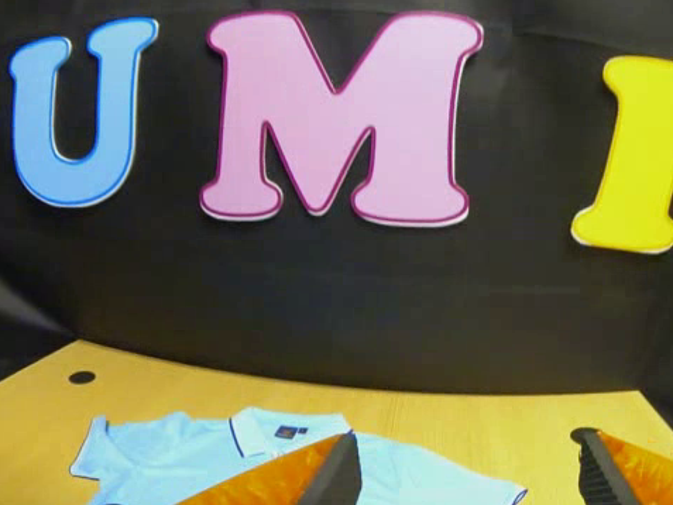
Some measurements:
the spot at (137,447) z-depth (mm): 550
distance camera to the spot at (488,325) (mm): 633
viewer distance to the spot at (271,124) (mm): 566
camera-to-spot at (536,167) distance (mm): 530
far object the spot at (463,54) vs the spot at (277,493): spot at (463,54)
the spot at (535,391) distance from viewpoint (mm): 672
